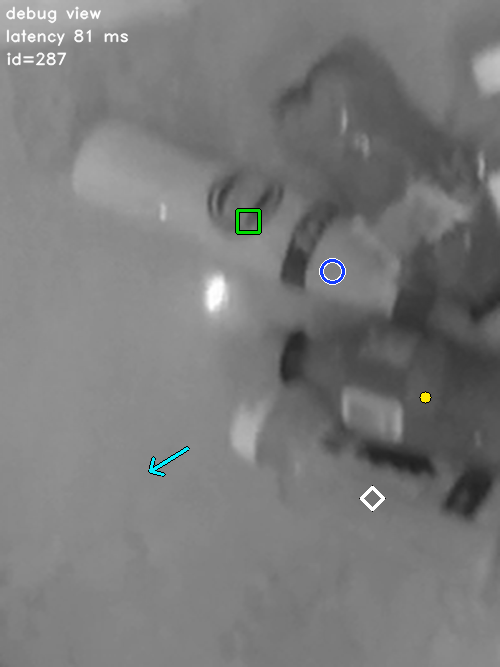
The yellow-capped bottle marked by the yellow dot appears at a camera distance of 48 cm.
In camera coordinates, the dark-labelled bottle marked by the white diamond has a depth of 51 cm.
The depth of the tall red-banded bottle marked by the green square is 50 cm.
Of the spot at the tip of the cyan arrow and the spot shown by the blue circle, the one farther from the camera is the spot at the tip of the cyan arrow.
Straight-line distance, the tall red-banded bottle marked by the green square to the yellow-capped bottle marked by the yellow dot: 12 cm.
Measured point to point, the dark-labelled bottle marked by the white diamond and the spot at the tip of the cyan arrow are 22 cm apart.
